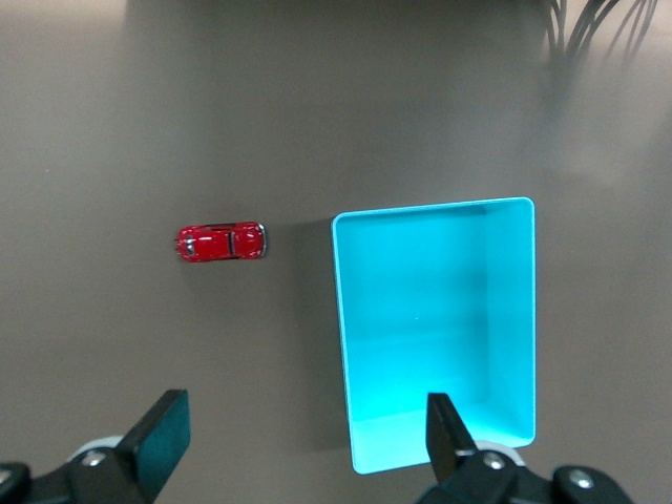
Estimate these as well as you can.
Checking: how far is the point at [99, 118] from the point at [174, 45]?
[A] 2.5 inches
[B] 9.6 inches
[C] 4.9 inches
C
the point at [378, 58] further than 9.5 inches from cam
[A] No
[B] Yes
B
Is it the point at [174, 45] or the point at [591, 342] that's farther from the camera?
[A] the point at [174, 45]
[B] the point at [591, 342]
B
How far is it from the point at [330, 309] over to the point at [378, 58]?
[A] 13.0 inches
[B] 8.9 inches
A
